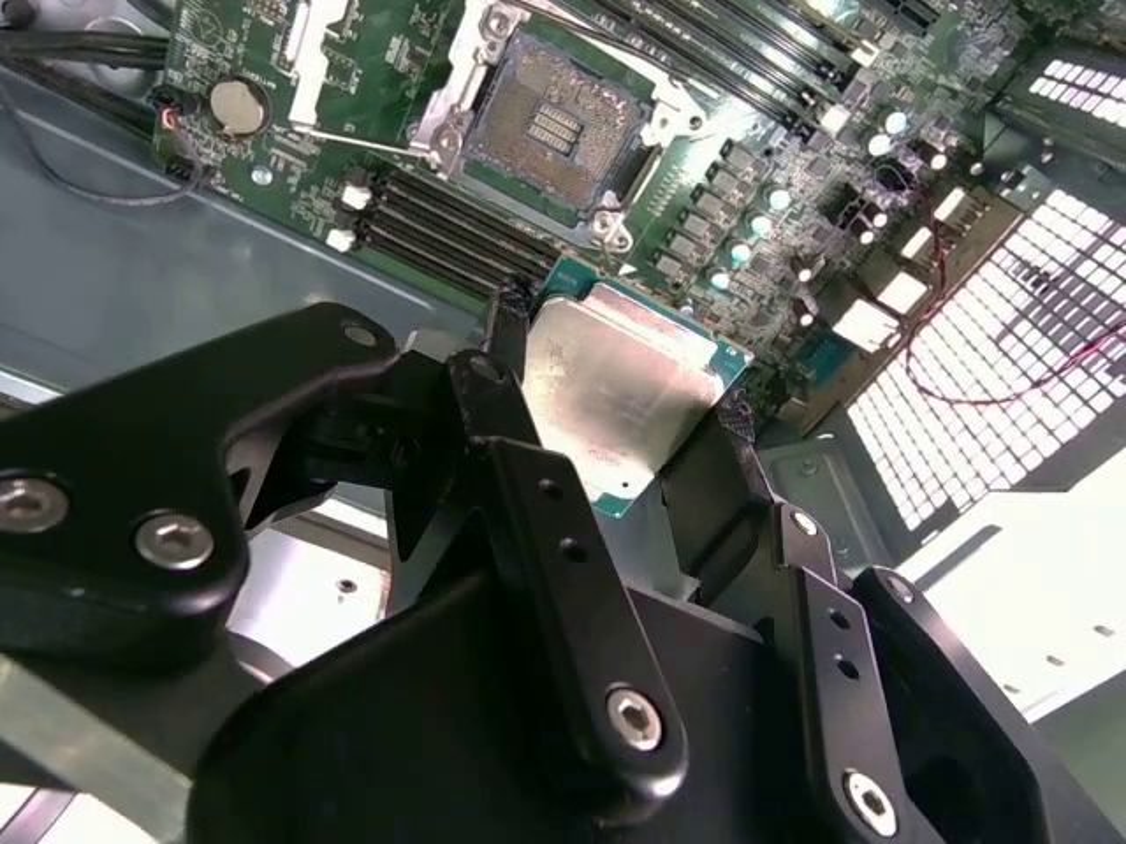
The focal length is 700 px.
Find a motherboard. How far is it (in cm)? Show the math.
Location: (716, 153)
Opposite edges: (210, 180), (970, 180)
Size in pixels = 970 - 210 = 760 px
Physical size ~ 31.0 cm
Depth = focal length * physical size / size in pixels = 700 * 31.0 / 760 = 28.6 cm
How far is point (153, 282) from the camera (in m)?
0.238
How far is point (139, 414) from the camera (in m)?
0.074
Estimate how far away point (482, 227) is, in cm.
29.7
